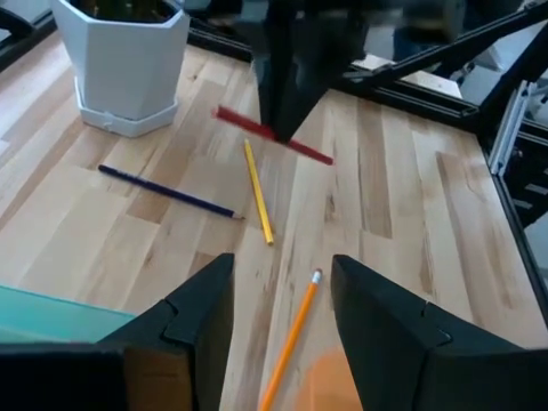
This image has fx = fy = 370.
Prompt: If you measured from the camera, would point (467, 242) or point (322, 369) be closer?
Response: Point (322, 369)

Prompt: If you measured from the camera, would point (43, 304) or point (459, 303) be closer?
Response: Point (43, 304)

Prompt: Please report the distance between the lens and point (61, 140). In inches, please.
Response: 16.6 in

Prompt: From this vantage point, how far off is point (19, 184), in inches?
Response: 14.5 in

